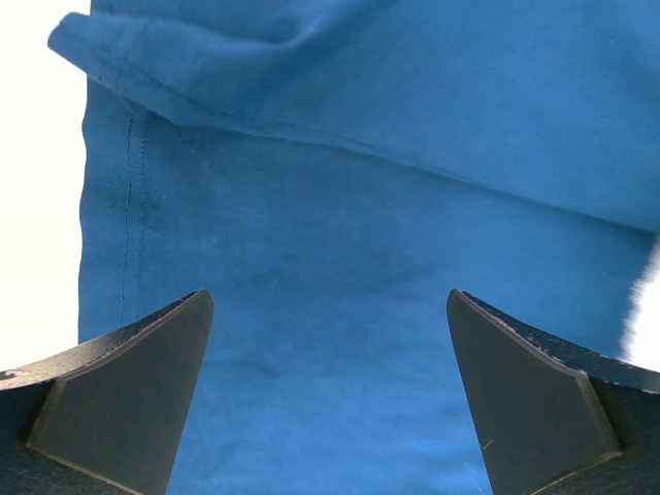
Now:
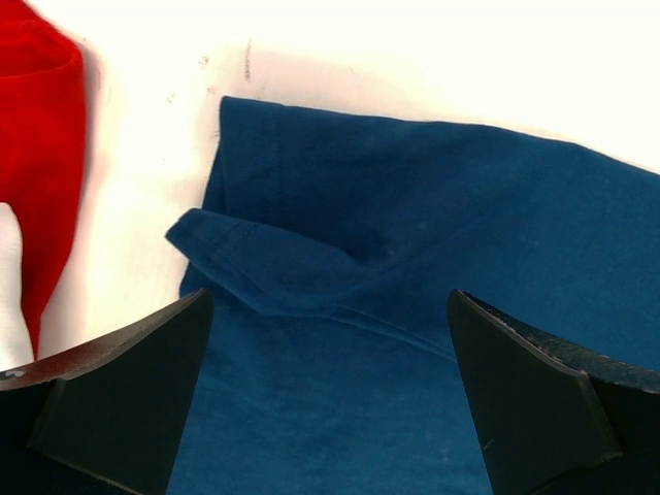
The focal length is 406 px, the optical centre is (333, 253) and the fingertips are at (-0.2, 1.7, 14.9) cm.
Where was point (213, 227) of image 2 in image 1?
[103, 26]
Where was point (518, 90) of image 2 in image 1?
out of view
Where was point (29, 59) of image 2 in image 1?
out of view
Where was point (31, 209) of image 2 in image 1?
out of view
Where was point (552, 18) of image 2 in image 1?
out of view
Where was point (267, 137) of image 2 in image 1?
out of view
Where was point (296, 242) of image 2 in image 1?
[202, 35]
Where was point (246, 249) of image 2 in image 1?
[146, 45]
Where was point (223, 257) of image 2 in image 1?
[120, 56]
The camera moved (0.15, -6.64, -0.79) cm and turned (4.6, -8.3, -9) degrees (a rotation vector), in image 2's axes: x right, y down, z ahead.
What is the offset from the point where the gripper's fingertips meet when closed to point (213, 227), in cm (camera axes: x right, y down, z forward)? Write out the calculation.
Same point in image 1: (103, 26)
Lens distortion: small
Corrected for the turn = (103, 26) rotated by (-4.6, 8.3, 9) degrees = (214, 54)
Disparity in y = 54 - 227 = -173 px
Pixels from centre = 54 - 253 = -199 px
Depth = (focal length · move down - pixels from centre · move ahead) / disparity = (406 · (-6.64) - (-199) · (-0.79)) / (-173) = (-2695.84 - 157.21) / (-173) = -2853.05 / (-173) = 16.5 cm
Right of the camera = (x - centre x) · depth / focal length = (213 - 333) · 16.5 / 406 = -4.9 cm
Down from the camera = (y - centre y) · depth / focal length = (227 - 253) · 16.5 / 406 = -1.1 cm
From the fingertips = (right, down, depth) - fingertips = (-4.9, -1.1, 16.5) - (-0.2, 1.7, 14.9) = (-4.7, -2.8, 1.6) cm
Between the fingers? no
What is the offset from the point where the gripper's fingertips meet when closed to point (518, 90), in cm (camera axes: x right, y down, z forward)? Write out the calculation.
Same point in image 1: out of view, so can't triangulate
Depth by eye ≈ 16.4 cm
Right of the camera ≈ 7.6 cm
Down from the camera ≈ -6.7 cm
From the fingertips = (right, down, depth) - fingertips = (7.6, -6.7, 16.4) - (-0.2, 1.7, 14.9) = (7.8, -8.4, 1.5) cm
Between the fingers? no
